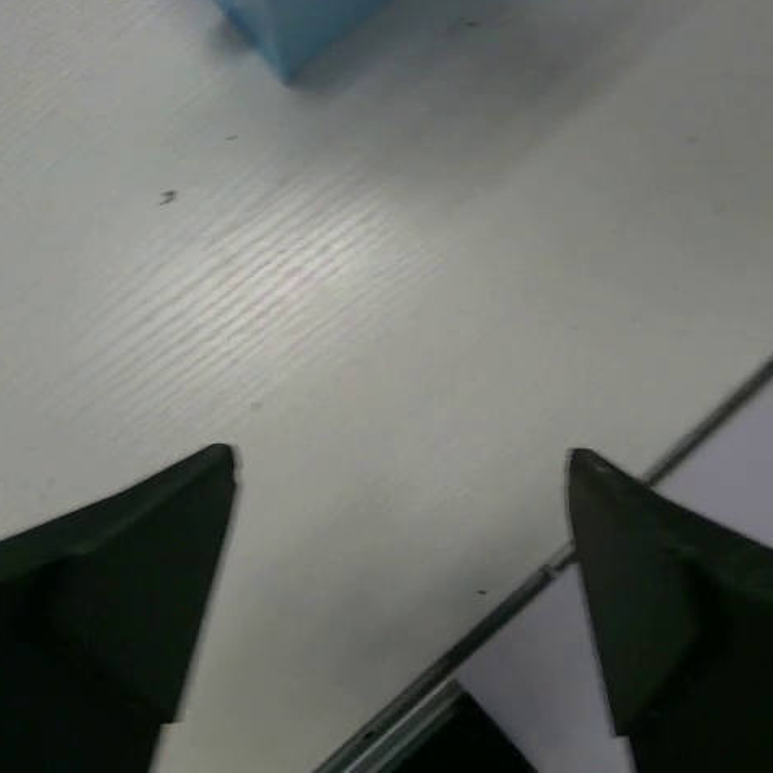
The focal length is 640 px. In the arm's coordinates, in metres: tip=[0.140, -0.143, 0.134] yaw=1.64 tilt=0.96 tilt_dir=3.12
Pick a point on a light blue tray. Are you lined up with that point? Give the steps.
Light blue tray: pixel (291, 23)
Going straight down, the gripper lands at: (374, 447)
Offset right in the picture: about -0.034 m
Offset up in the picture: about 0.164 m
Picture right, in the arm's axes = (cos(yaw), sin(yaw)) = (cos(1.64), sin(1.64)) = (-0.069, 0.998)
Picture up, in the arm's axes = (-sin(yaw), cos(yaw)) = (-0.998, -0.069)
Move = offset right * picture right + offset up * picture up = -0.034 * (-0.069, 0.998) + 0.164 * (-0.998, -0.069) = (-0.161, -0.045) m
Target = tip + move = (0.140, -0.143) + (-0.161, -0.045) = (-0.021, -0.188) m
Length of the move = sqrt((-0.161)^2 + (-0.045)^2) = 0.167 m
Lined up (within 0.02 m)? 0.167 >= 0.02, so no
